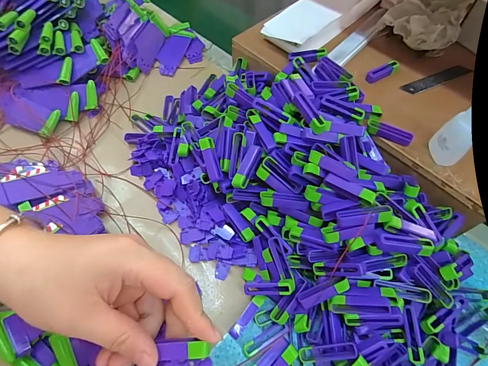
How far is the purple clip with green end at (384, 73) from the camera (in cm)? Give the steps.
Endpoints: (365, 79), (399, 64)
True span ≈ 4.5 cm
Span in the image = √((399 - 365)² + (79 - 64)²) = 37 px
Focal length ≈ 310 px
Distance from the camera = focal length · true span / span in the image = 310 · 4.5 / 37 = 37.7 cm
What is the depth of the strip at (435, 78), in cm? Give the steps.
Endpoints: (404, 91), (466, 67)
True span ≈ 8.1 cm
Span in the image = √((466 - 404)² + (91 - 67)²) = 66 px
Distance from the camera = focal length · true span / span in the image = 310 · 8.1 / 66 = 38.0 cm
